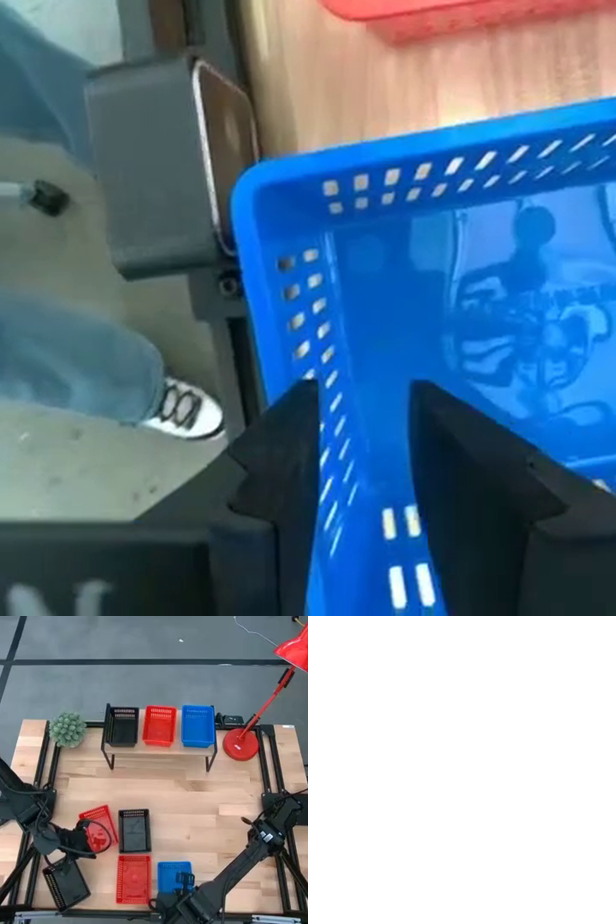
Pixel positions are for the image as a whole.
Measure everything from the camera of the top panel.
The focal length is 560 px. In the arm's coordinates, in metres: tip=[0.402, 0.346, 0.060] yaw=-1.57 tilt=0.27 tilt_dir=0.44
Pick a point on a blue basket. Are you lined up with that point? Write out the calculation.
Blue basket: at (575, 291)
Where the gripper would land: (377, 347)
Offset right in the image: about 0.059 m
Offset up in the image: about 0.018 m
Image right, in the arm's axes = (cos(yaw), sin(yaw)) = (cos(-1.57), sin(-1.57)) = (0.001, -1.000)
Image up, in the arm's axes = (-sin(yaw), cos(yaw)) = (1.000, 0.001)
Move = offset right * image right + offset up * image up = 0.059 * (0.001, -1.000) + 0.018 * (1.000, 0.001) = (0.018, -0.059) m
Target = tip + move = (0.402, 0.346) + (0.018, -0.059) = (0.420, 0.287) m
Length of the move = sqrt(0.018^2 + (-0.059)^2) = 0.062 m
Lined up (within 0.02 m)? 0.062 >= 0.02, so no
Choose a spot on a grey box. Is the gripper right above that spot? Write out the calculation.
Grey box: at (168, 163)
Where the gripper would land: (377, 347)
Offset right in the image: about -0.041 m
Offset up in the image: about 0.048 m
Image right, in the arm's axes = (cos(yaw), sin(yaw)) = (cos(-1.57), sin(-1.57)) = (0.001, -1.000)
Image up, in the arm's axes = (-sin(yaw), cos(yaw)) = (1.000, 0.001)
Move = offset right * image right + offset up * image up = -0.041 * (0.001, -1.000) + 0.048 * (1.000, 0.001) = (0.048, 0.041) m
Target = tip + move = (0.402, 0.346) + (0.048, 0.041) = (0.450, 0.387) m
Length of the move = sqrt(0.048^2 + 0.041^2) = 0.063 m
Lined up (within 0.02 m)? 0.063 >= 0.02, so no
